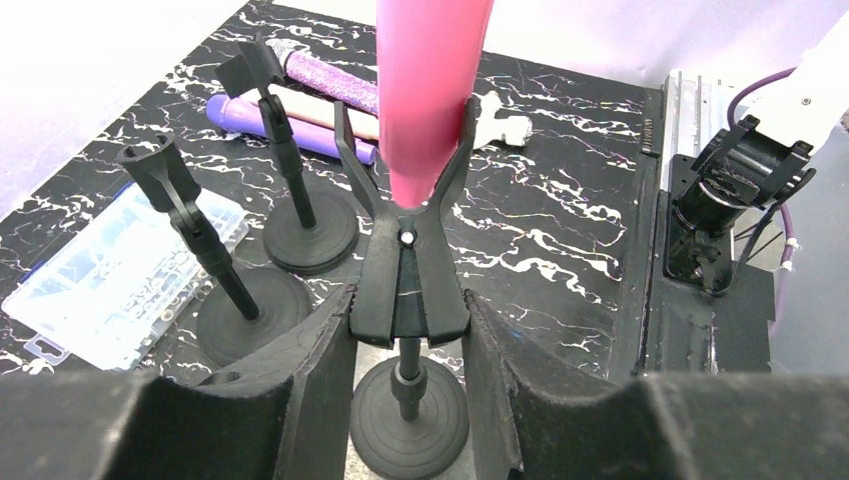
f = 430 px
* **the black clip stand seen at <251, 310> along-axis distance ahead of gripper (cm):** 13.4
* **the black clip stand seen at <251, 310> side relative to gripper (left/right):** left
